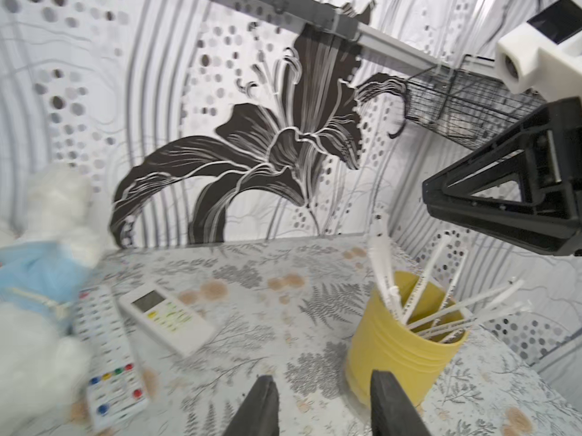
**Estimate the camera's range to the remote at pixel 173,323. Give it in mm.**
403 millimeters

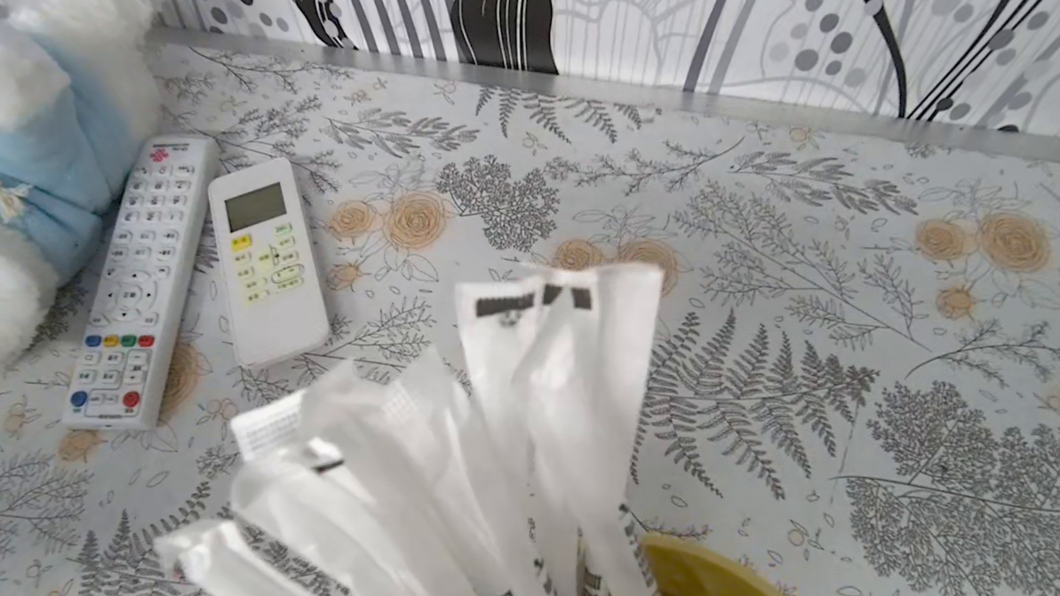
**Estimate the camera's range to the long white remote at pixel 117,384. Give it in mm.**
331 millimeters

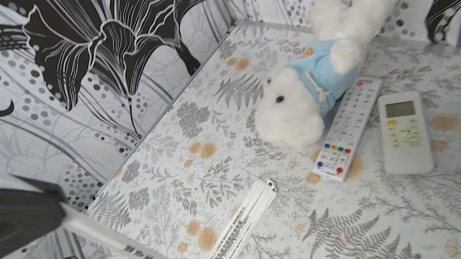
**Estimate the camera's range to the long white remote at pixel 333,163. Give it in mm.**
390 millimeters

